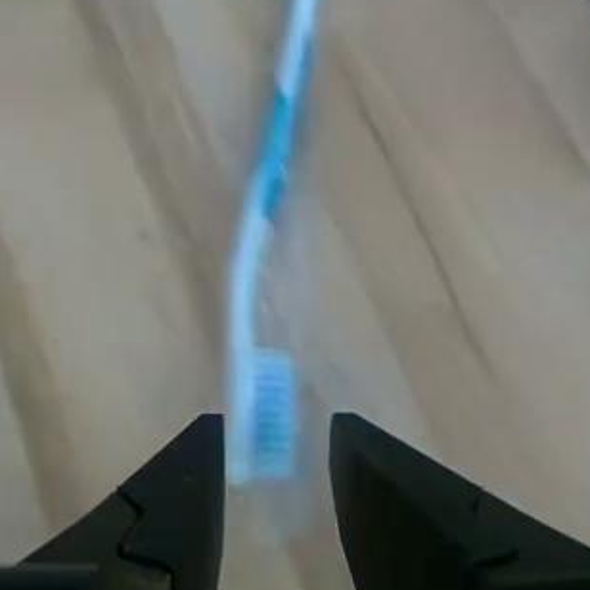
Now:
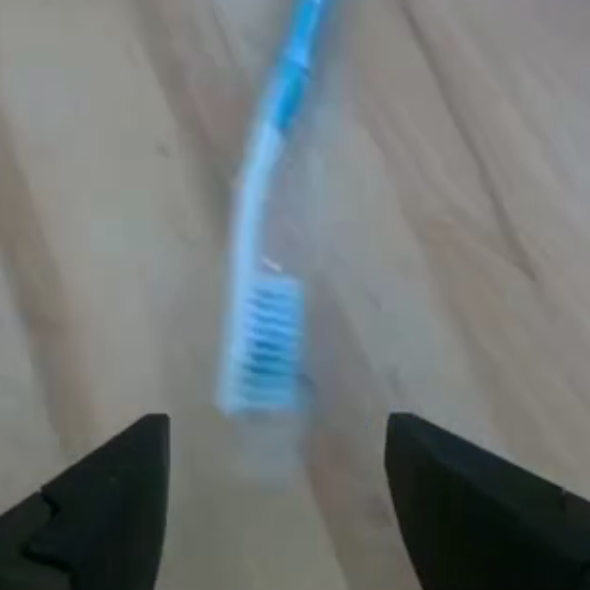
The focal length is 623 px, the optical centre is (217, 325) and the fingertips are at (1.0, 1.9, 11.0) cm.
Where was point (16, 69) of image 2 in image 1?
[4, 161]
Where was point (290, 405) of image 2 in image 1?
[285, 473]
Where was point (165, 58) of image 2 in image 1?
[144, 147]
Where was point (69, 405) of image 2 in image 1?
[56, 484]
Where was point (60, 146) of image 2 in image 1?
[46, 232]
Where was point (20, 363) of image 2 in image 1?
[8, 441]
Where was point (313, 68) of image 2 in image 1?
[287, 164]
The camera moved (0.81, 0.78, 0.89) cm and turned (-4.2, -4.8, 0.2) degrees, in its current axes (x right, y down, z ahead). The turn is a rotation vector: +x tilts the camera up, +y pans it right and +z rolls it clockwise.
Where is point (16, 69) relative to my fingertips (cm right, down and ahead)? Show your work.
In image 1: (4, 161)
Lens distortion: small
Corrected for the turn = (4, 161) rotated by (4.2, 4.8, -0.2) degrees = (56, 117)
Parallax in y = 117 - 69 = 48 px
Pixels from centre = 117 - 325 = -208 px
Depth = (focal length · move down - pixels from centre · move ahead) / parallax = (623 · 0.78 - (-208) · 0.89) / 48 = (485.94 - (-185.12)) / 48 = 671.06 / 48 = 14.0 cm
Right of the camera = (x - centre x) · depth / focal length = (16 - 217) · 14.0 / 623 = -4.5 cm
Down from the camera = (y - centre y) · depth / focal length = (69 - 325) · 14.0 / 623 = -5.8 cm
Offset = (right, down, depth) - fingertips = (-4.5, -5.8, 14.0) - (1.0, 1.9, 11.0) = (-5.5, -7.7, 3.0) cm
Between the fingers? no
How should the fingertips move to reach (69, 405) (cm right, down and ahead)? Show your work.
In image 1: (56, 484)
Lens distortion: small
Corrected for the turn = (56, 484) rotated by (4.2, 4.8, -0.2) degrees = (113, 434)
Parallax in x = 113 - 69 = 44 px
Pixels from centre = 113 - 217 = -104 px
Depth = (focal length · move right - pixels from centre · move ahead) / parallax = (623 · 0.81 - (-104) · 0.89) / 44 = (504.63 - (-92.56)) / 44 = 597.19 / 44 = 13.6 cm
Right of the camera = (x - centre x) · depth / focal length = (69 - 217) · 13.6 / 623 = -3.2 cm
Down from the camera = (y - centre y) · depth / focal length = (405 - 325) · 13.6 / 623 = 1.7 cm
Offset = (right, down, depth) - fingertips = (-3.2, 1.7, 13.6) - (1.0, 1.9, 11.0) = (-4.2, -0.2, 2.6) cm
Between the fingers? no
